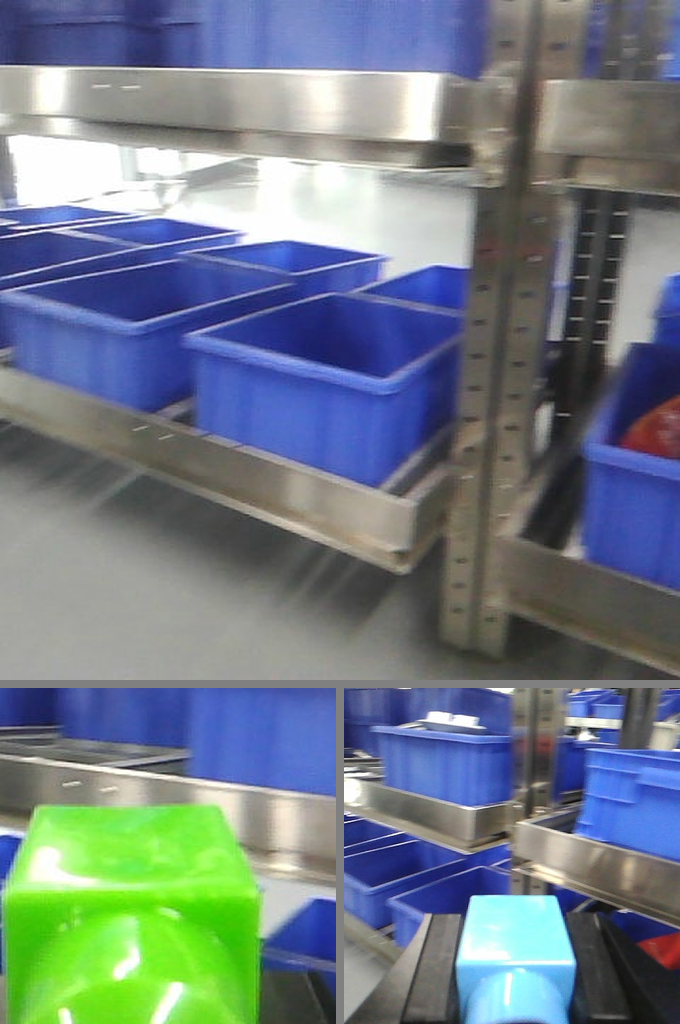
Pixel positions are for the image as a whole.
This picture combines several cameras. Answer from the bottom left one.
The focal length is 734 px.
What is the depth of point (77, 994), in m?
0.081
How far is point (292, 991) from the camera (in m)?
0.110
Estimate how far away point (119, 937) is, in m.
0.087
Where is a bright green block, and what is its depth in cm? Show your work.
Location: (131, 920)
Opposite edges: (8, 1003), (259, 1003)
Size in pixels = 259 - 8 = 251 px
Real size ≈ 3.2 cm
Distance = focal length × real size / size in pixels = 734 × 3.2 / 251 = 9.4 cm
